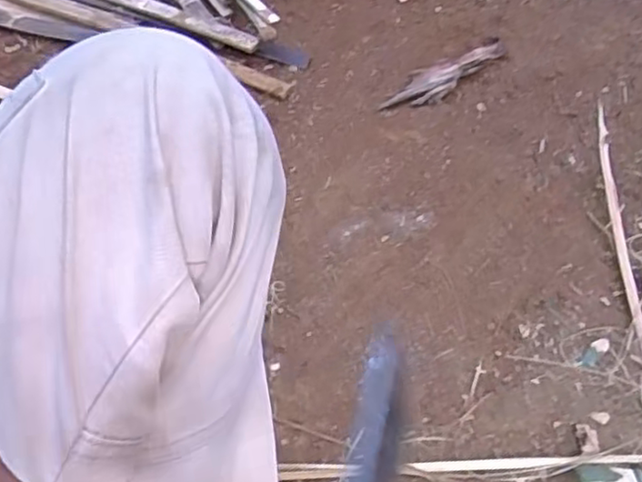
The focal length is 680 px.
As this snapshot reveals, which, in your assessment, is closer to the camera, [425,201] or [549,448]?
[549,448]

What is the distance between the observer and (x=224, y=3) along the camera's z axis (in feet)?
3.246

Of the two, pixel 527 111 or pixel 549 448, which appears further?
pixel 527 111

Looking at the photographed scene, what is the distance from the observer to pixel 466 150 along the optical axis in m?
0.779

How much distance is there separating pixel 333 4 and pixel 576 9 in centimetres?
34.2

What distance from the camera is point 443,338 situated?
641mm

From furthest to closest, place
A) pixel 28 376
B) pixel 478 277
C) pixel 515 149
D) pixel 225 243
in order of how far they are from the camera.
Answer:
pixel 515 149
pixel 478 277
pixel 225 243
pixel 28 376

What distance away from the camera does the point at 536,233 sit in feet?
2.319

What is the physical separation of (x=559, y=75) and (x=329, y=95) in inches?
11.30

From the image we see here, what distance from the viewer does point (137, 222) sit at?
271mm

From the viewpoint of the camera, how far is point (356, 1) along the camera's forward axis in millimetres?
1009

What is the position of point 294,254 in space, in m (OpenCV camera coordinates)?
(-0.029, 0.014, 0.728)

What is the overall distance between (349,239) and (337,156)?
0.415ft

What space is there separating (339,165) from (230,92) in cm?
49.5

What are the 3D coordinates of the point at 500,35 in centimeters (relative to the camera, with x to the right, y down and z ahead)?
(23.3, -26.7, 88.6)

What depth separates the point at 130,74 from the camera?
0.945 ft

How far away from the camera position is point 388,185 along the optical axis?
0.766 m

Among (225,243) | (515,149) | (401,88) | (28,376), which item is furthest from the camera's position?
(401,88)

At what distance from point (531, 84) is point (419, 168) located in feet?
0.634

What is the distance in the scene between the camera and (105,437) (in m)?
0.282

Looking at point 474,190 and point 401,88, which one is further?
point 401,88

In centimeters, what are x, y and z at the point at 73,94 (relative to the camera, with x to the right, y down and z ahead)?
(-10.4, -6.2, 28.6)

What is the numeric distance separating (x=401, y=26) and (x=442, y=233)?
0.382 meters
